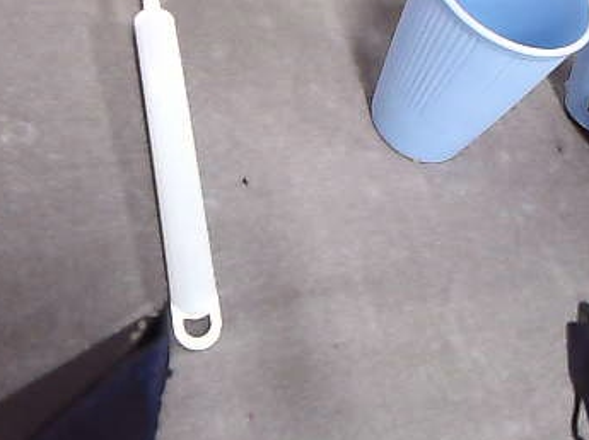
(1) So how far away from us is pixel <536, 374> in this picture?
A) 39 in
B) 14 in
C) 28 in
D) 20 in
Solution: B
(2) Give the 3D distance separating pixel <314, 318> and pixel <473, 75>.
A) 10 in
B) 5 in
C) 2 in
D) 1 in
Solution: B
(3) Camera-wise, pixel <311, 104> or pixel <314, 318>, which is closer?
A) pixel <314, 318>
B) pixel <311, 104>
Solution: A
